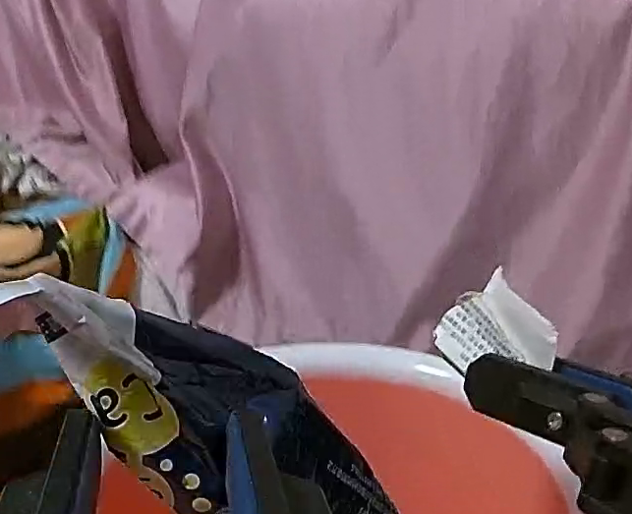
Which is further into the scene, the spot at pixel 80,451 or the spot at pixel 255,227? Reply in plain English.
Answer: Of the two, the spot at pixel 80,451 and the spot at pixel 255,227, the farther is the spot at pixel 255,227.
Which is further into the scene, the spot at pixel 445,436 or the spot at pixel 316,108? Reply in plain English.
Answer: Of the two, the spot at pixel 445,436 and the spot at pixel 316,108, the farther is the spot at pixel 316,108.
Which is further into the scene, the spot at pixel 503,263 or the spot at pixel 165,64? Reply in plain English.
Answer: Of the two, the spot at pixel 503,263 and the spot at pixel 165,64, the farther is the spot at pixel 165,64.
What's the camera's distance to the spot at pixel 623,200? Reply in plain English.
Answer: The distance between the camera and the spot at pixel 623,200 comes out to 420mm.
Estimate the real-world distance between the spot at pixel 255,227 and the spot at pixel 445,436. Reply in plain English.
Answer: Measured in 3D, the distance from the spot at pixel 255,227 to the spot at pixel 445,436 is 331mm.
